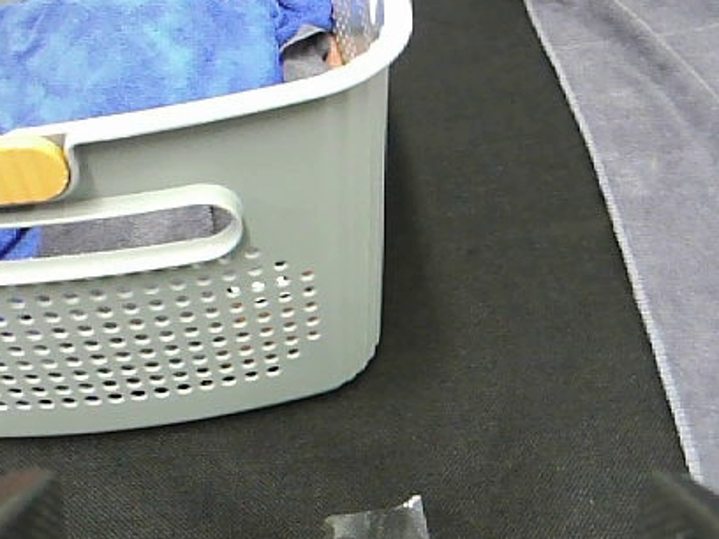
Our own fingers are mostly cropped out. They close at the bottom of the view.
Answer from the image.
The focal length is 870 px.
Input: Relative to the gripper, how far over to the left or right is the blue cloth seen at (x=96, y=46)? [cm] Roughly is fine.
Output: For the blue cloth seen at (x=96, y=46): 14 cm to the left.
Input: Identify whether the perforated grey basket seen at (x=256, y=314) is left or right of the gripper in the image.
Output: That's left.
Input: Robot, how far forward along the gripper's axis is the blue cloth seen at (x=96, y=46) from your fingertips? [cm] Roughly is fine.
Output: About 41 cm along the axis.
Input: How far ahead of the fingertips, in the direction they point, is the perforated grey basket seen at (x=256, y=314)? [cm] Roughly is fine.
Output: 23 cm more.
